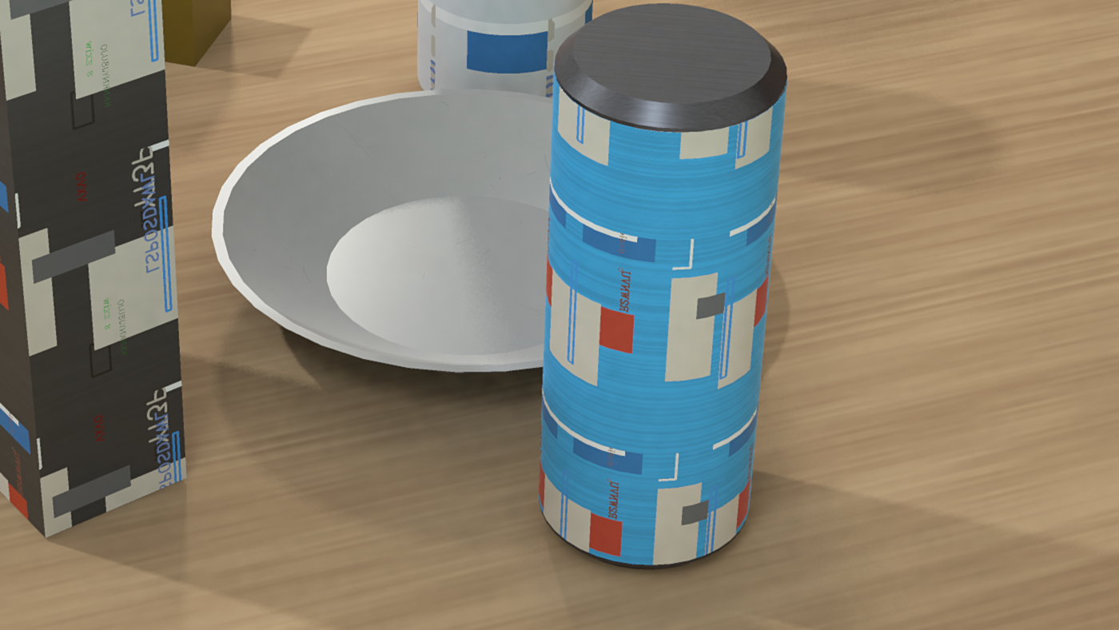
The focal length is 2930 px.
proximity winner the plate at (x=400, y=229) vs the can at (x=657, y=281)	The can.
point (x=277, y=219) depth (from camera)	82 centimetres.
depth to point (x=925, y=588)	72 centimetres.
